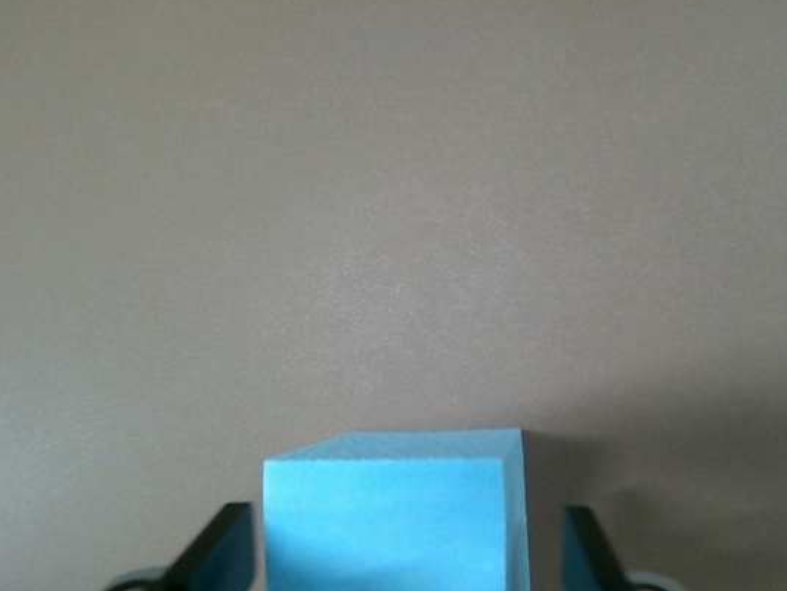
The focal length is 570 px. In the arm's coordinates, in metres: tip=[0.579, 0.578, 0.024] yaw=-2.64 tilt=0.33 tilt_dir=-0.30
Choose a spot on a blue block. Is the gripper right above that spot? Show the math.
Blue block: pixel (396, 529)
Where the gripper would land: (413, 522)
Gap right in the picture ≈ 0.007 m, after correcting for the viewing angle (in raw pixels, the point is left of the landing spot)
Gap up in the picture ≈ 0.007 m
Picture right, in the arm's axes = (cos(yaw), sin(yaw)) = (cos(-2.64), sin(-2.64)) = (-0.877, -0.481)
Picture up, in the arm's axes = (-sin(yaw), cos(yaw)) = (0.481, -0.877)
Move = gap right × picture right + gap up × picture up = 0.007 × (-0.877, -0.481) + 0.007 × (0.481, -0.877) = (-0.003, -0.010) m
Target = tip + move = (0.579, 0.578) + (-0.003, -0.010) = (0.576, 0.568) m
Length of the move = √((-0.003)² + (-0.010)²) = 0.010 m
Lined up (within 0.02 m)? 0.010 < 0.02, so yes
